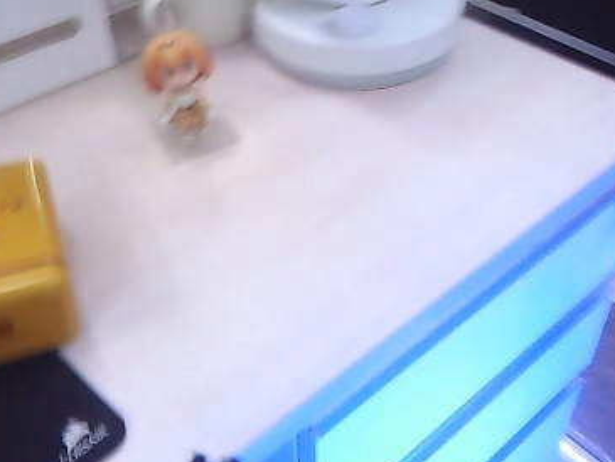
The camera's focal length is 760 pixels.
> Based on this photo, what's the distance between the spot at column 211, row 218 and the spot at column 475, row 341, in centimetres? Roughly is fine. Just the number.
23
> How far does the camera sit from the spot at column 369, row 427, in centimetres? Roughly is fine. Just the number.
56
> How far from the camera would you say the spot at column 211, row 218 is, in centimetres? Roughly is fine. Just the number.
58
